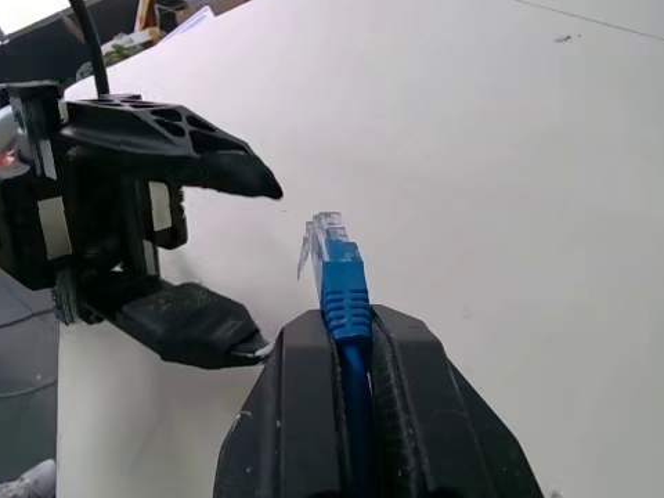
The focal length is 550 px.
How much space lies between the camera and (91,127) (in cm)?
16.2

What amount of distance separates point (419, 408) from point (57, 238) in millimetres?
139

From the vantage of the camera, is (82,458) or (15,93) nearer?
(15,93)

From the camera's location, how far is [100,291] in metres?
0.176

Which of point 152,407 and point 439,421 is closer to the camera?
point 439,421

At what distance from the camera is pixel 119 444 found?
0.220m

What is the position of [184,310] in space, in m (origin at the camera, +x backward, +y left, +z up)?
(-0.166, 0.046, -0.019)

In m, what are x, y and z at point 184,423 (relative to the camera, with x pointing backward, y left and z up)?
(-0.219, 0.061, -0.072)

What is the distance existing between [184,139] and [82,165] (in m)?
0.035

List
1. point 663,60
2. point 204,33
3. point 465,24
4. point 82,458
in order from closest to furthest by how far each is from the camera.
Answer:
1. point 82,458
2. point 663,60
3. point 465,24
4. point 204,33

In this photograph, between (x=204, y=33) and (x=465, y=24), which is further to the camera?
(x=204, y=33)

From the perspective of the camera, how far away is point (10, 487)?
108.6 cm

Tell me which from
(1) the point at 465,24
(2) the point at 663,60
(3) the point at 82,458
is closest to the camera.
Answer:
(3) the point at 82,458

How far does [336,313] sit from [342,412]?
25 mm

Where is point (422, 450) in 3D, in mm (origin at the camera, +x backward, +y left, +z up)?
(-61, -10, -23)

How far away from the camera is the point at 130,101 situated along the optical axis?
0.173m

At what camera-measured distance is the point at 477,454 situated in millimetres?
62

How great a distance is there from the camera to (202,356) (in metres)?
0.156

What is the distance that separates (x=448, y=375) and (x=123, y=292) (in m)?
0.133

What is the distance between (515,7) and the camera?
416mm

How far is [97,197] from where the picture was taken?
169mm

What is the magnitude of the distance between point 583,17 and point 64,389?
0.385 metres

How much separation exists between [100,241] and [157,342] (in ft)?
0.140
